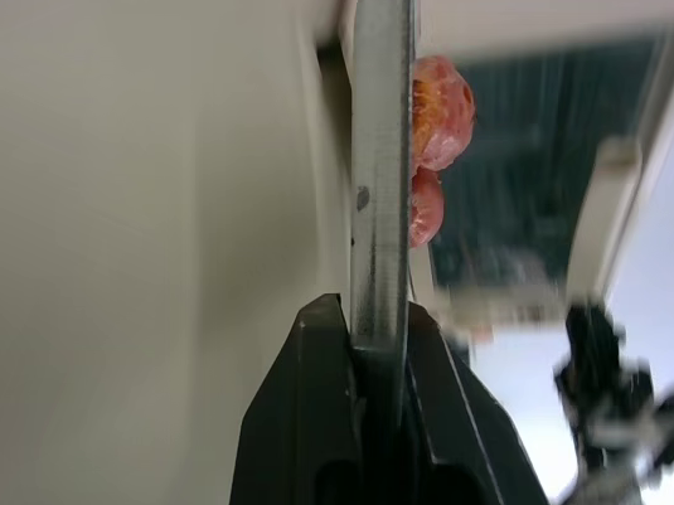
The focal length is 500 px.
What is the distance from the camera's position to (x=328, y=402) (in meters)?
0.061

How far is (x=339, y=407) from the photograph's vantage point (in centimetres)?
6.1

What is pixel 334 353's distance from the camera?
0.226 ft

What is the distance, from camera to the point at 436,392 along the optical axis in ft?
0.210

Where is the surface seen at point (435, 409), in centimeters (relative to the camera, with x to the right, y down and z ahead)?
(1.2, 2.0, 6.2)

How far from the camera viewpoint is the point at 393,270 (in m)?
0.064

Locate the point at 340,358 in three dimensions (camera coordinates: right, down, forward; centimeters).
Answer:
(0.0, 1.5, 6.8)

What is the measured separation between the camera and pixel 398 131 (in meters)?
0.064

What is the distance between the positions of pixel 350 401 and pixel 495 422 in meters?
0.018

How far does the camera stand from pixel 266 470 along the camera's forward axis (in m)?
0.058

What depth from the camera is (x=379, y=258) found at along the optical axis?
0.065 metres

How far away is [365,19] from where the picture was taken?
68 mm

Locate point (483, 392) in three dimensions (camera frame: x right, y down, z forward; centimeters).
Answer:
(1.9, 1.9, 6.7)

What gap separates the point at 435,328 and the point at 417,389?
1.4 cm
